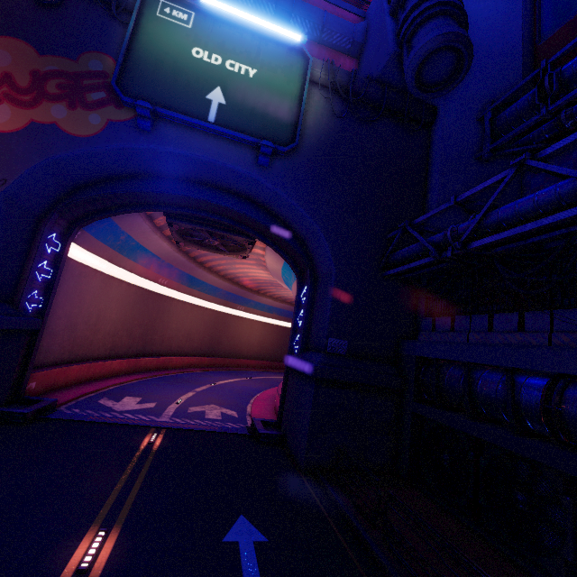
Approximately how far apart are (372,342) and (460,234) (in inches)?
234

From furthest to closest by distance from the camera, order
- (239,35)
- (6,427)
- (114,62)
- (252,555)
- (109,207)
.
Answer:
(109,207), (239,35), (114,62), (6,427), (252,555)

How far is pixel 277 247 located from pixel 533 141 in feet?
42.9

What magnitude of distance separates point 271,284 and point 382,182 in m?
25.0

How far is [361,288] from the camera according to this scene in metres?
13.6

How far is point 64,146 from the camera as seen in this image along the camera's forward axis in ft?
36.7

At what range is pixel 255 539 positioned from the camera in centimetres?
716

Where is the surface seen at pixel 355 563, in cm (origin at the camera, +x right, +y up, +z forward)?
(160, -656, 687)

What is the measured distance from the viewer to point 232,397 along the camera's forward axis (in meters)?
23.0

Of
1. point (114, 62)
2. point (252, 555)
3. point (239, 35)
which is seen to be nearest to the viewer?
point (252, 555)

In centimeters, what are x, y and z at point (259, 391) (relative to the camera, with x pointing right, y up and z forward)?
(-276, -973, 2720)

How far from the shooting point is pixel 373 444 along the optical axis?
1224 cm

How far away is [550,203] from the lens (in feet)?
23.5

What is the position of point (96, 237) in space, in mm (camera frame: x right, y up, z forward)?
(-11912, 3167, 17938)

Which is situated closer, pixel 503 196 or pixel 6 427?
pixel 6 427

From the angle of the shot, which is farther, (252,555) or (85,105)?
(85,105)

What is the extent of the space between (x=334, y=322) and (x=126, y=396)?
14.4m

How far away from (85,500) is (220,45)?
17345 mm

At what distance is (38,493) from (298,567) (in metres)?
6.95

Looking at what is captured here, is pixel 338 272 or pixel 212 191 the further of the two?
pixel 212 191

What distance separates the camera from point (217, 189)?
15156 millimetres

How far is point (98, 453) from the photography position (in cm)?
1023

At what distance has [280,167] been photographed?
13.4 m
